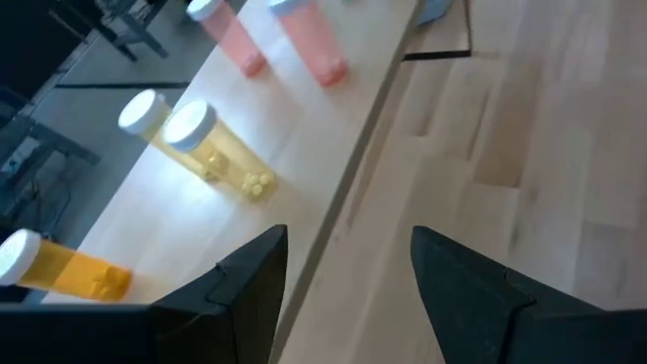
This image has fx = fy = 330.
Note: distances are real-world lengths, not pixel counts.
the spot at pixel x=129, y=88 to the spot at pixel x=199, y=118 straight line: 335.2 cm
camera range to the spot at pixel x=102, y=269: 19.1 cm
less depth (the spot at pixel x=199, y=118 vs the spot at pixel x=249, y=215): The spot at pixel x=199, y=118
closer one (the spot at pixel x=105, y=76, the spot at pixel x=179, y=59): The spot at pixel x=179, y=59
